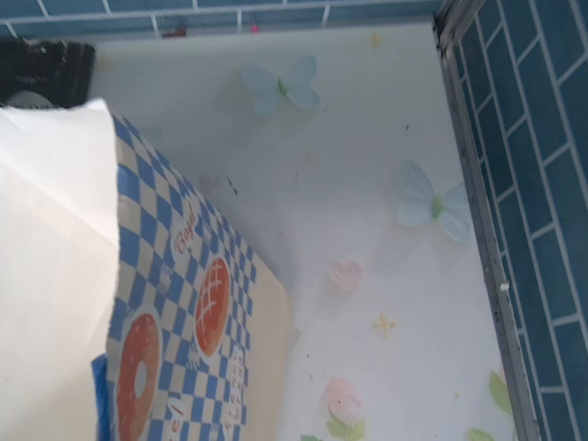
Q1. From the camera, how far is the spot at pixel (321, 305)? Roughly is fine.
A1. 459 mm

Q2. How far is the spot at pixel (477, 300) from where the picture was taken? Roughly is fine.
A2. 492 mm

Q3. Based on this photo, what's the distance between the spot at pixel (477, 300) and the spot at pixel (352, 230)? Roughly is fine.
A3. 153 mm

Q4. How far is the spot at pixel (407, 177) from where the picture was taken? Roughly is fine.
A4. 541 mm

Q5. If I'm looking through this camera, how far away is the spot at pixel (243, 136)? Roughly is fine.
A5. 524 mm

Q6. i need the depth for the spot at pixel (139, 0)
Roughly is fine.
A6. 552 mm

